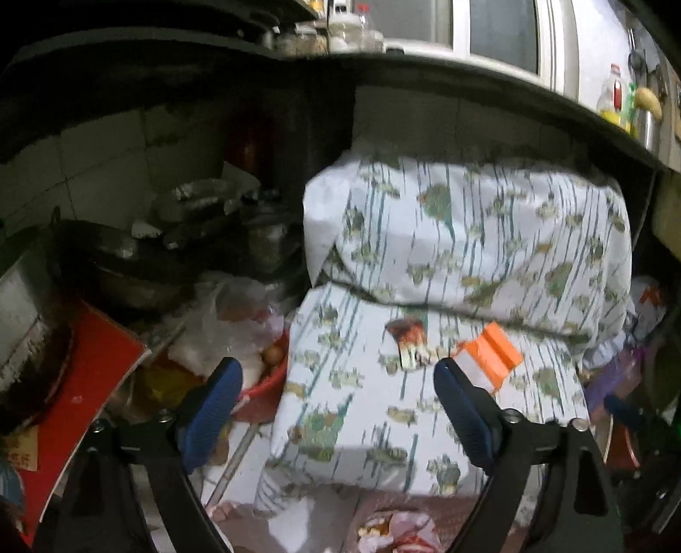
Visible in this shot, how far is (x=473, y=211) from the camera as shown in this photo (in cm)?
44.0

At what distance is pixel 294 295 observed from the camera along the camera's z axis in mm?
658

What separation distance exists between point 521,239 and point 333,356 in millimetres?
372

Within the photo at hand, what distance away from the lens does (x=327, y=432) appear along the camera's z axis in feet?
0.990

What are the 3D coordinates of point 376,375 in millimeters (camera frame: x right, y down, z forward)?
(54, 149, 385)

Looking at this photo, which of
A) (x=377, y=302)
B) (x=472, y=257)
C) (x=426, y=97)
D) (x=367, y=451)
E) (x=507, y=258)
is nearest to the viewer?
(x=367, y=451)

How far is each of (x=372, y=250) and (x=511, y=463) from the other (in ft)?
1.407

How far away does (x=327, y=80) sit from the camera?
1.502ft

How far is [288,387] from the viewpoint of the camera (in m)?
0.355

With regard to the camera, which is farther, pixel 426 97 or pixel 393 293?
pixel 426 97

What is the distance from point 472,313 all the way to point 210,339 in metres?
0.474

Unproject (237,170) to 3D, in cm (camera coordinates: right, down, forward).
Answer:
(-28.4, -29.3, 66.0)

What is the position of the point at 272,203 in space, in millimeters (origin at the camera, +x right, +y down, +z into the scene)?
(-119, -129, 446)

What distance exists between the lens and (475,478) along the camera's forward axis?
0.236 metres

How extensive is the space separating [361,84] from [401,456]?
32.78 inches

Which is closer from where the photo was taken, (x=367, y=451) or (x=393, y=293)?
(x=367, y=451)

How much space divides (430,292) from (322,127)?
401mm

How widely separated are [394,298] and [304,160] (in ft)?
1.055

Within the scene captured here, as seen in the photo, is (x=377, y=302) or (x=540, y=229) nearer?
(x=540, y=229)

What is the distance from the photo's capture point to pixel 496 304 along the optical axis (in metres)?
0.435

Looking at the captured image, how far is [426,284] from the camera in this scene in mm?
470

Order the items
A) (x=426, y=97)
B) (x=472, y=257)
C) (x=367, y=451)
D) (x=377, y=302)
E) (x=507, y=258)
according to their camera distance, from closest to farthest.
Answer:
(x=367, y=451), (x=507, y=258), (x=472, y=257), (x=377, y=302), (x=426, y=97)

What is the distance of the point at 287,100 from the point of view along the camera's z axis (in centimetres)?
45.5
